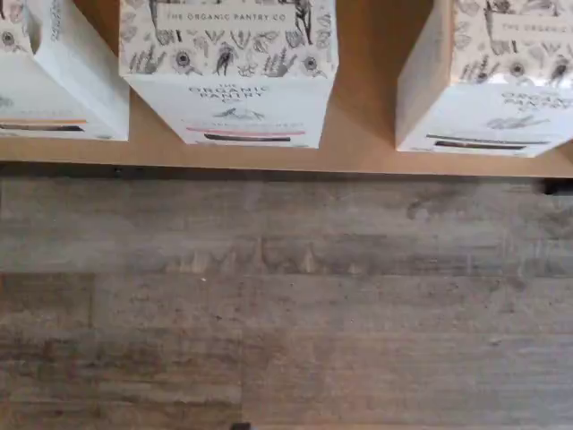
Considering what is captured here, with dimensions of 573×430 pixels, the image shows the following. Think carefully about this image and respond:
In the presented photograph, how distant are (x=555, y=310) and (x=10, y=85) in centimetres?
51.2

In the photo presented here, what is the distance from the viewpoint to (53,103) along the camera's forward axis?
38.0cm

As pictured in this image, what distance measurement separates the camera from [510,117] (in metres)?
0.356

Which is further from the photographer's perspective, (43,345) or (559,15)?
(43,345)

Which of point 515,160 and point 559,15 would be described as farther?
point 515,160

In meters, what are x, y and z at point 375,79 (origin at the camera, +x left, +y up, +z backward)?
(-0.073, 0.131, -0.488)

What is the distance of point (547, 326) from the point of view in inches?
21.23

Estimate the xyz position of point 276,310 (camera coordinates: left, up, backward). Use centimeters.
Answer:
(1.8, -8.5, -53.9)

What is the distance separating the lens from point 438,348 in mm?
536

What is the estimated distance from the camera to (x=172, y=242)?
0.546 m

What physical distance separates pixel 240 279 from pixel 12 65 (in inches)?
11.47

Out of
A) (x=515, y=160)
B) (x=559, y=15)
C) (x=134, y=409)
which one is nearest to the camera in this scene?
(x=559, y=15)

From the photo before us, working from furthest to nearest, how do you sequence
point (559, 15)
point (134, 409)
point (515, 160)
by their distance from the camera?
point (134, 409), point (515, 160), point (559, 15)

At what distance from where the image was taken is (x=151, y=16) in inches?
11.91

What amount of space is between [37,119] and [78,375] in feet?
0.844

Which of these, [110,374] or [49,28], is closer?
[49,28]

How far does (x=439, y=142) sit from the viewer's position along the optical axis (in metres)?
0.439

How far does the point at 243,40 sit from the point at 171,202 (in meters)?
0.280

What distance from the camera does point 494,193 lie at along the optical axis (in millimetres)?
552

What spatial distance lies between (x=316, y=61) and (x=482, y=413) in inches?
15.61

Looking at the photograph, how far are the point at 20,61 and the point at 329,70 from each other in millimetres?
176

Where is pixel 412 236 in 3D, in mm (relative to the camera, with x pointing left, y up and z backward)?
(-120, -12, -548)

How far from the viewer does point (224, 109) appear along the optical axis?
35.8 cm
